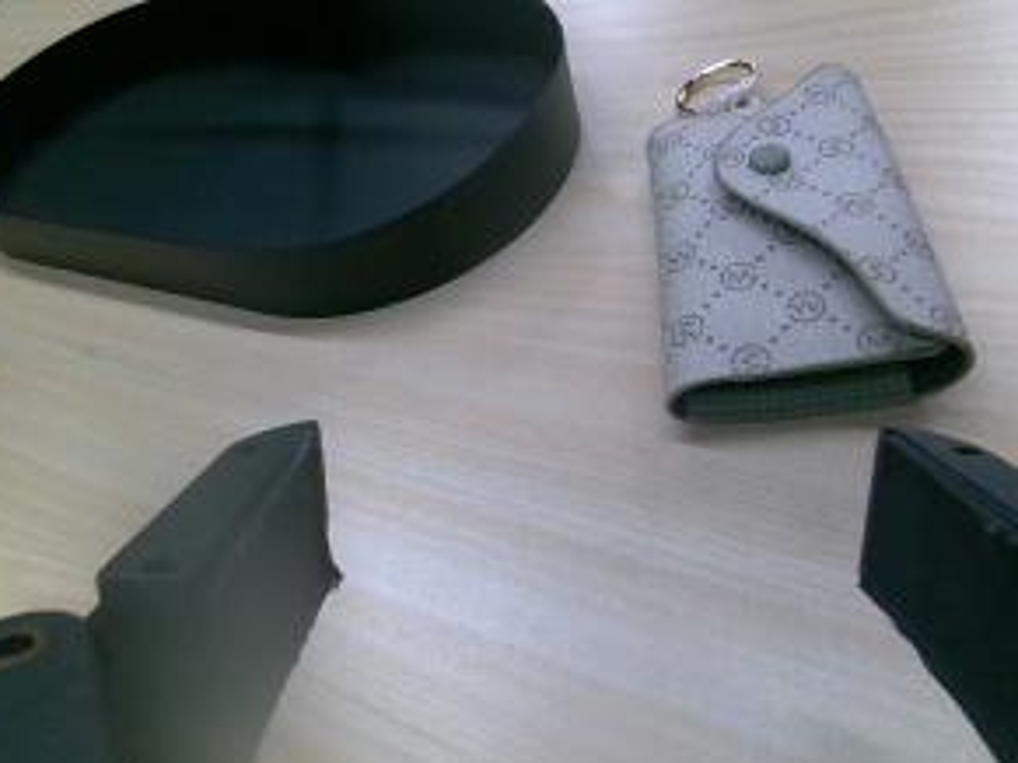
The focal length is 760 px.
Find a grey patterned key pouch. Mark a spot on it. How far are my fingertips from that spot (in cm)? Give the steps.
Where the fingertips would meet: pixel (587, 463), depth ≈ 11.2 cm
Grey patterned key pouch: pixel (813, 327), depth ≈ 16.9 cm
Ahead = object depth - fingertip depth = 16.9 - 11.2 = 5.7 cm
Right of the fingertips ≈ 5.5 cm
Down from the fingertips ≈ -2.7 cm
Straight-line distance = √(ahead² + right² + down²) = √(5.7² + 5.5² + (-2.7)²) = 8.4 cm
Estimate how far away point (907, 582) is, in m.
0.088
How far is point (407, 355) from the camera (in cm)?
22.3
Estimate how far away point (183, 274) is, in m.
0.254
